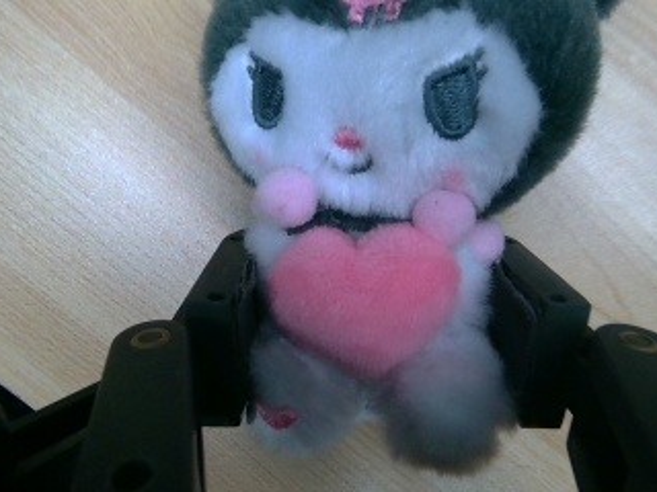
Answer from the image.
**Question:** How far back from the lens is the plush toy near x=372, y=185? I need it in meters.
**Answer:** 0.060 m

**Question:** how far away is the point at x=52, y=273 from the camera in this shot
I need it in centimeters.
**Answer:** 13.0 cm

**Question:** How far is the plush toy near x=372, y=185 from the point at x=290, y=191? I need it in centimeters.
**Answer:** 1.1 cm

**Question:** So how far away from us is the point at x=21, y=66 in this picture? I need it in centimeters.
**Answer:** 12.3 cm

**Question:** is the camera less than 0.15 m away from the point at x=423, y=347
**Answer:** yes

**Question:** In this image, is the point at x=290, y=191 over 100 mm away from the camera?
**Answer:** no

